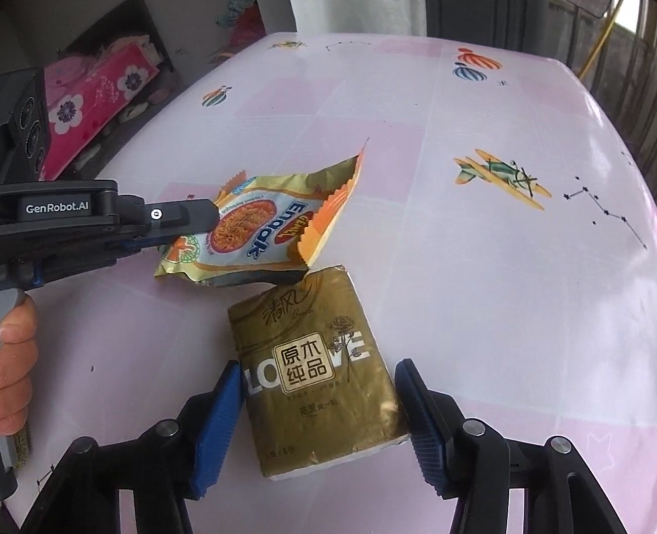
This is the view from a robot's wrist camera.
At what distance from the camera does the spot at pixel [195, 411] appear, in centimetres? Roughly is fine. 8
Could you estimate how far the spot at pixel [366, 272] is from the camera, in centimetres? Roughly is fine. 16
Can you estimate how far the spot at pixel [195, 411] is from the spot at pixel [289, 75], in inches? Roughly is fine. 15
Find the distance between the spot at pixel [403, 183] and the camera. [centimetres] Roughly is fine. 19
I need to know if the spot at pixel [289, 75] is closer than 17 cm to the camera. no
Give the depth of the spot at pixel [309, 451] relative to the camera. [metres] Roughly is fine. 0.09
